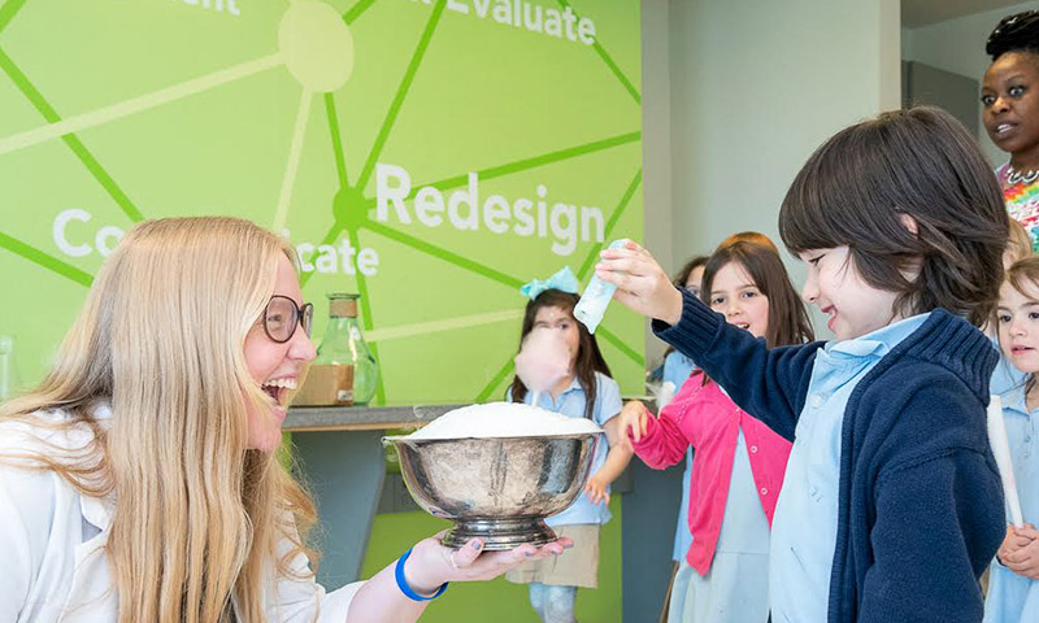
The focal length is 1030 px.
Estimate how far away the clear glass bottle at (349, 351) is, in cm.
272.3
